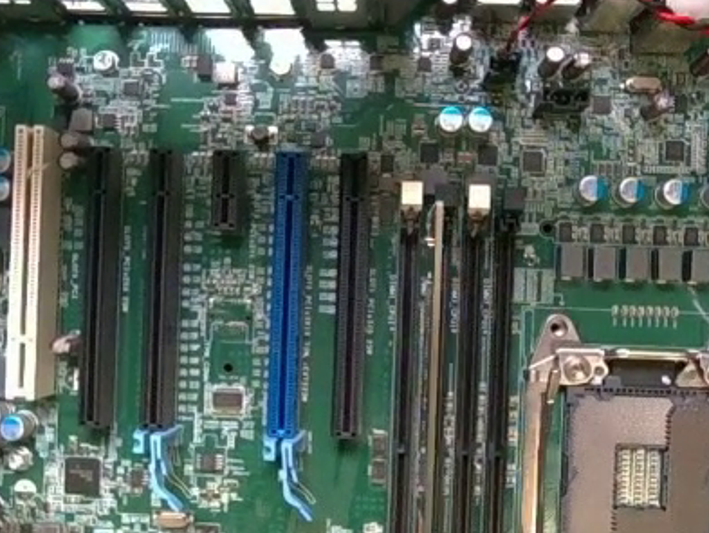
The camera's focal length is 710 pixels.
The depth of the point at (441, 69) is 23.6 centimeters.
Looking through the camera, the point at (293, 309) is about 22.5 centimeters away.
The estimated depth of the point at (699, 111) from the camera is 23.1 centimeters.
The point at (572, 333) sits 22.9 centimeters from the camera.
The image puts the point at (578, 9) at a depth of 22.9 centimeters.
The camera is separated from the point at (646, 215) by 23.0 centimeters.
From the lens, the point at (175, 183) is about 23.4 centimeters away.
